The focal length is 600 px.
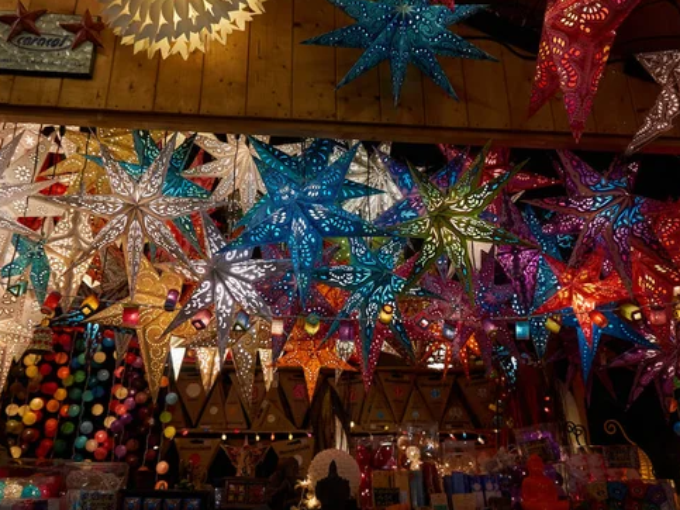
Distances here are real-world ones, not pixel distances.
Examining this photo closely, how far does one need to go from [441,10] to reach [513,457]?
3.19m

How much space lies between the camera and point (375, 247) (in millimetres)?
4502

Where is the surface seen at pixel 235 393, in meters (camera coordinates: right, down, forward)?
(-1.45, 1.93, 8.39)

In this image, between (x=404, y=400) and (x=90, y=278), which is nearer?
(x=90, y=278)

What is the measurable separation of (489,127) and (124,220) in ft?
6.66

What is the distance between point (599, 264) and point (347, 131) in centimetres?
213

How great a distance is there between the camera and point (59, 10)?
131 inches

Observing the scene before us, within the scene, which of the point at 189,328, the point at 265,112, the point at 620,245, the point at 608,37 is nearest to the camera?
the point at 608,37

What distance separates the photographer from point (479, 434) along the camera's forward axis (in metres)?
8.60

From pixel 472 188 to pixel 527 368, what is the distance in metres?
5.96

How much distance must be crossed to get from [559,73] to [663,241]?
226 cm

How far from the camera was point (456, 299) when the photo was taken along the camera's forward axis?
187 inches

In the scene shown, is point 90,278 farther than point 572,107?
Yes

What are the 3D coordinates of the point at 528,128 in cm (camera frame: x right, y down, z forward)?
(103, -69, 332)

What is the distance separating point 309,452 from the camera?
819cm

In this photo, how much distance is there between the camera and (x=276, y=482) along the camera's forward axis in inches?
221

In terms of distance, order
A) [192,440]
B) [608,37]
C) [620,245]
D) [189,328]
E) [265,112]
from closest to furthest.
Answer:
[608,37]
[265,112]
[620,245]
[189,328]
[192,440]

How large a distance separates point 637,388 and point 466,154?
4315 mm

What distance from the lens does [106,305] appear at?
15.7 feet

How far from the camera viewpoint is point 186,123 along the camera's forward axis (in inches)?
123

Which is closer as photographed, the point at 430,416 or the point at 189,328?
the point at 189,328

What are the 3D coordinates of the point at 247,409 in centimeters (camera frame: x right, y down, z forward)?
(-128, 211, 827)

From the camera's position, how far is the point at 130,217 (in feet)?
10.5
